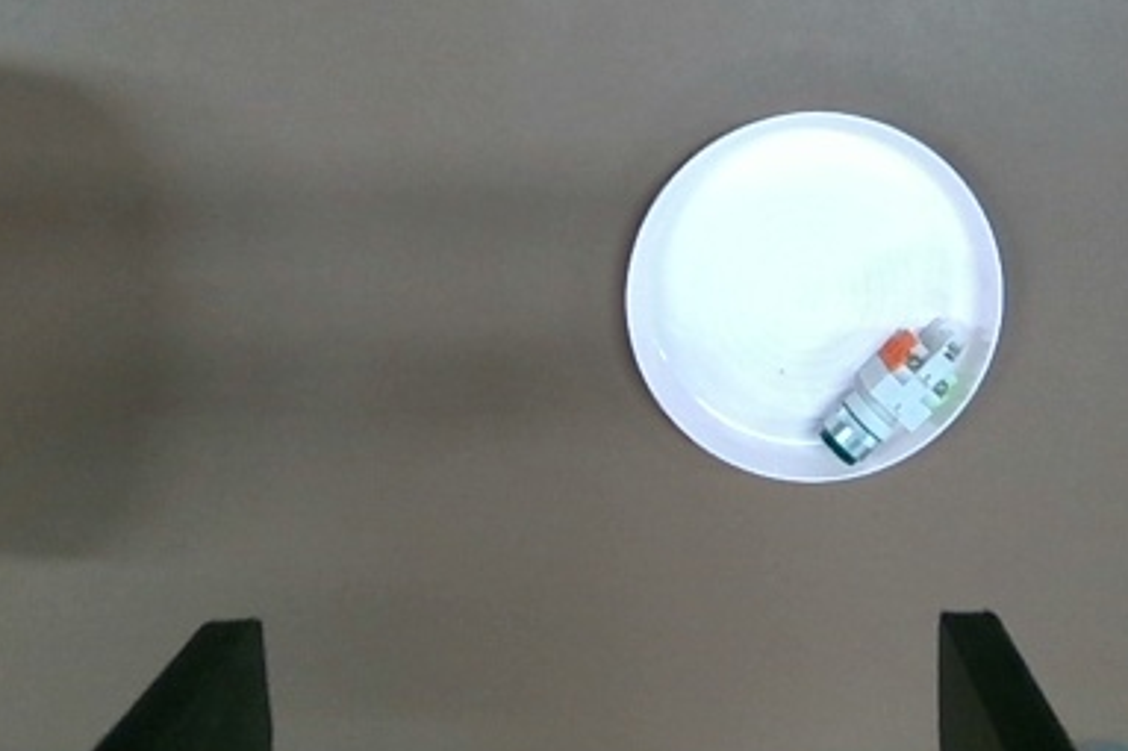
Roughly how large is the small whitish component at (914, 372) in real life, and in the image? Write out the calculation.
Real size ~ 8.7 cm
Edge pixels: (835, 452), (960, 327)
Size in pixels = sqrt((960 - 835)**2 + (452 - 327)**2) = 177 px
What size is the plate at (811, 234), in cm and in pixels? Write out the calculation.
Real size ~ 18.4 cm
Edge pixels: (628, 297), (1002, 297)
Size in pixels = 1002 - 628 = 374 px
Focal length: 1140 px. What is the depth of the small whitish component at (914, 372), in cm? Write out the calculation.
Depth = focal length * real size / size in pixels = 1140 * 8.7 / 177 = 56.0 cm
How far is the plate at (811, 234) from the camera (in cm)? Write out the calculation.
Depth = focal length * real size / size in pixels = 1140 * 18.4 / 374 = 56.1 cm
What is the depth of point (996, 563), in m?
0.591
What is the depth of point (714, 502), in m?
0.587
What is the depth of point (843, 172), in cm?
56.1
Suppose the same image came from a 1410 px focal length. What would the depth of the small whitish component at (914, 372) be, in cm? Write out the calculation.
Depth = focal length * real size / size in pixels = 1410 * 8.7 / 177 = 69.3 cm
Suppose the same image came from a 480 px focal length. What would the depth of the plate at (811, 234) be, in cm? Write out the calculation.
Depth = focal length * real size / size in pixels = 480 * 18.4 / 374 = 23.6 cm
